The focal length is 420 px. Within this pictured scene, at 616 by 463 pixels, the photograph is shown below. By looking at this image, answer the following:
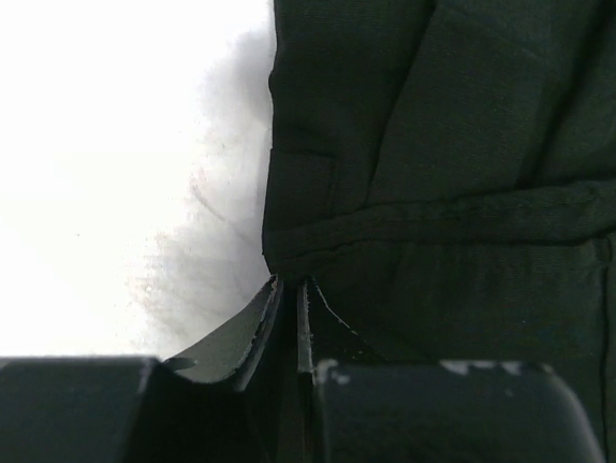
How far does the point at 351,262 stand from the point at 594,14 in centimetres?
12.5

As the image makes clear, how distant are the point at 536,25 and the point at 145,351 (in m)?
0.18

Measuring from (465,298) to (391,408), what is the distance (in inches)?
5.67

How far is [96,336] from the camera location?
14.8 centimetres

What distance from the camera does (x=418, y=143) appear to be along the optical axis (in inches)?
5.79

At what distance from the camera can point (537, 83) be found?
149 millimetres

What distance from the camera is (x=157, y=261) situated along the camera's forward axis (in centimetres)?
14.5

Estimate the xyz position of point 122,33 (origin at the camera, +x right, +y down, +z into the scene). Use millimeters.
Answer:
(-55, -59, 126)

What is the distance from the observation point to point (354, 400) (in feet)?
0.10

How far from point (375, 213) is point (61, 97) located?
0.11 meters

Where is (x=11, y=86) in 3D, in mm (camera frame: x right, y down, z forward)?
(-88, -43, 124)

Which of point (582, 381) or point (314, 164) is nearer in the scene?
point (314, 164)

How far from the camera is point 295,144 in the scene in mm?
142

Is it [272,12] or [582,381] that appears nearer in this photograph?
[272,12]

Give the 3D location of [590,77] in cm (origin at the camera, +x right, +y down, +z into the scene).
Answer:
(10.4, -5.6, 15.3)

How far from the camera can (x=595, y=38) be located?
153 mm

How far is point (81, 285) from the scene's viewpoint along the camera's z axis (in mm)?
143

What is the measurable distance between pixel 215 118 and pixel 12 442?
4.69 inches

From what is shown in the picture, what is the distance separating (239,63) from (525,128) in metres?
0.10

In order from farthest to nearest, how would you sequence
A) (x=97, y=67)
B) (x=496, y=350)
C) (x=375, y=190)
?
(x=496, y=350), (x=375, y=190), (x=97, y=67)

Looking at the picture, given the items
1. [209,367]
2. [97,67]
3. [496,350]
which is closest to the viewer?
[209,367]

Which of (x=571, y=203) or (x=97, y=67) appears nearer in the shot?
(x=97, y=67)

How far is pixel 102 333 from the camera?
0.15 metres
